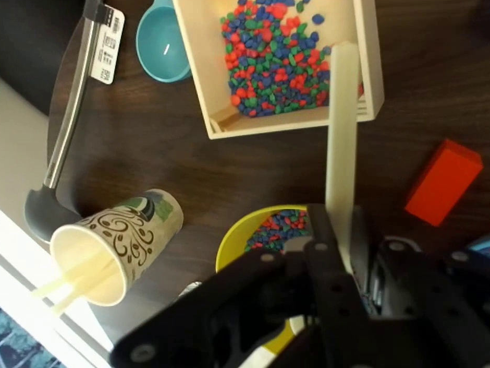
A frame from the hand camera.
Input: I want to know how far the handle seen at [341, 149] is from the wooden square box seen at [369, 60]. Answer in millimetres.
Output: 124 millimetres
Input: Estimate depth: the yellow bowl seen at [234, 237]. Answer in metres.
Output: 0.345 metres
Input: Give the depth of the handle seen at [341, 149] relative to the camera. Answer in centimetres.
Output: 15.4 centimetres
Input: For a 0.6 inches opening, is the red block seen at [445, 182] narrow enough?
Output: no
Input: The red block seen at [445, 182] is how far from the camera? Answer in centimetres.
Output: 28.6 centimetres
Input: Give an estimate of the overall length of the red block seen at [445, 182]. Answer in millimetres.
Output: 65 millimetres
